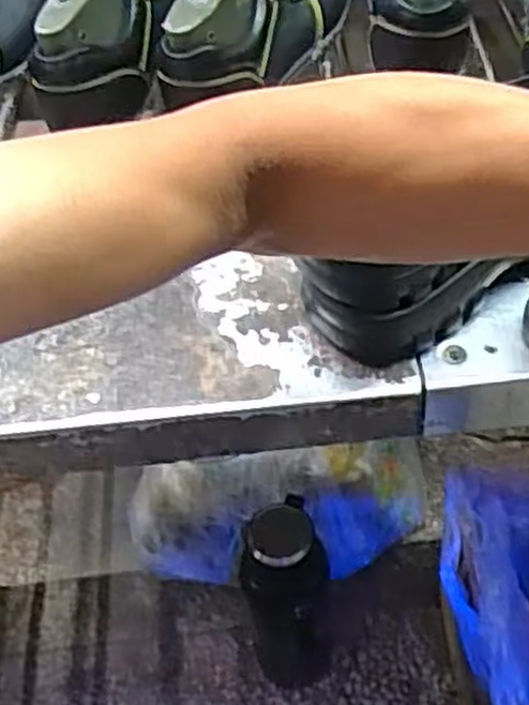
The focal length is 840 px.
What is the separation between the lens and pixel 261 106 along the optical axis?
334 millimetres

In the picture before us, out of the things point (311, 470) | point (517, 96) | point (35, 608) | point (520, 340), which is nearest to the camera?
point (517, 96)

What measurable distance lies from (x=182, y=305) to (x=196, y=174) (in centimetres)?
21.3

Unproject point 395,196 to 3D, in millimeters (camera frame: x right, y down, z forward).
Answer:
(52, -62, 329)

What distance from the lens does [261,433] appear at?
19.38 inches

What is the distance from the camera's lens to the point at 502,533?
2.683 ft

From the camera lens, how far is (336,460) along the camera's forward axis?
3.377 feet

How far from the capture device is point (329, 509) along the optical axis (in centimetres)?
105.2

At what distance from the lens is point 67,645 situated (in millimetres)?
1117

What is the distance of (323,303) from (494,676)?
421mm

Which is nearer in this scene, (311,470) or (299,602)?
(299,602)

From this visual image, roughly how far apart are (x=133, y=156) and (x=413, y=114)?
0.360 ft

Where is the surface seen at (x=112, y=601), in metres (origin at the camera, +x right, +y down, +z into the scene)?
(-0.195, 0.320, 1.149)

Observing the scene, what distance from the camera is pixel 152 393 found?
48.8 cm

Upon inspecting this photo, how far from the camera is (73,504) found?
1.206 m

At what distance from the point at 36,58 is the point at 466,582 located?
24.19 inches

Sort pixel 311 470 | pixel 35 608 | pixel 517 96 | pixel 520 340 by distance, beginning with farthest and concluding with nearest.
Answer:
pixel 35 608 → pixel 311 470 → pixel 520 340 → pixel 517 96

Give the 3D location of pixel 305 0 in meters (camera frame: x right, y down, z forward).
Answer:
(0.035, -0.300, 0.693)

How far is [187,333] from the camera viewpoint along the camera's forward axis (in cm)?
50.8

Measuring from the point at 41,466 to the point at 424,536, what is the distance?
781 millimetres

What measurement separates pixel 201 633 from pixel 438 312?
76.6 cm

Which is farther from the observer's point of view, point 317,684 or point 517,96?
point 317,684

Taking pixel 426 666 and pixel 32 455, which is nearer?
pixel 32 455
